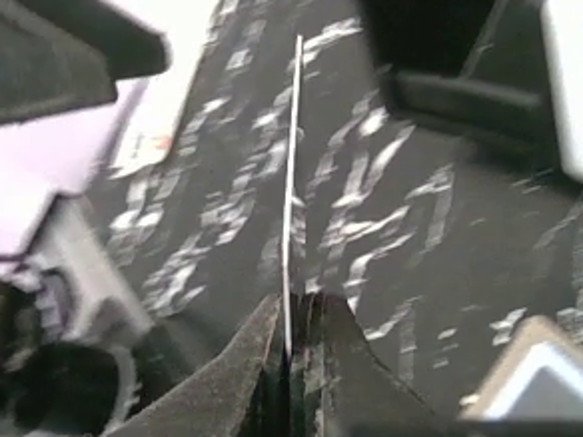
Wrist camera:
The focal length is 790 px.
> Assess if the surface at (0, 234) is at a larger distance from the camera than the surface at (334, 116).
Yes
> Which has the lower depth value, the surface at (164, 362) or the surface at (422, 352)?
The surface at (422, 352)
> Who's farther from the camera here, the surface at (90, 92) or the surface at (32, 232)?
The surface at (32, 232)
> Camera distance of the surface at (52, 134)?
74.3cm
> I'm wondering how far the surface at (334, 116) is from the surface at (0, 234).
42.6cm
